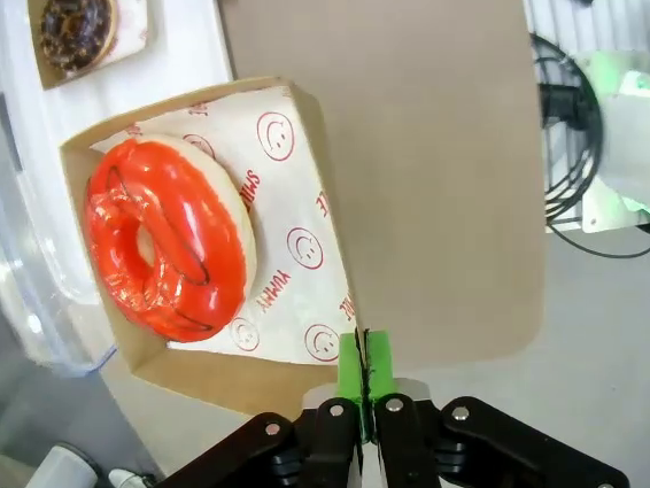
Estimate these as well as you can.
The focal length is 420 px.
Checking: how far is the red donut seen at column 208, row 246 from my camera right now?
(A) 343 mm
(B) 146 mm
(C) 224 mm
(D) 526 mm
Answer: B
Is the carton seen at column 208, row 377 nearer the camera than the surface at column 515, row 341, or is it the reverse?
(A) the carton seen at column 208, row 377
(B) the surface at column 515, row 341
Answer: A
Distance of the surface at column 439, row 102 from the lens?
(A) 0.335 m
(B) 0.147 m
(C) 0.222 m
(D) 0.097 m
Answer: A
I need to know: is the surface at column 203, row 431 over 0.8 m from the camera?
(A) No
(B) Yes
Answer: B
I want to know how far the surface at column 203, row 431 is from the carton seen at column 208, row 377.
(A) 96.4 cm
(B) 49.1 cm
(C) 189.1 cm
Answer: C
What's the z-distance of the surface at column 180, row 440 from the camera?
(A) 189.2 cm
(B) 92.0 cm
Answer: A
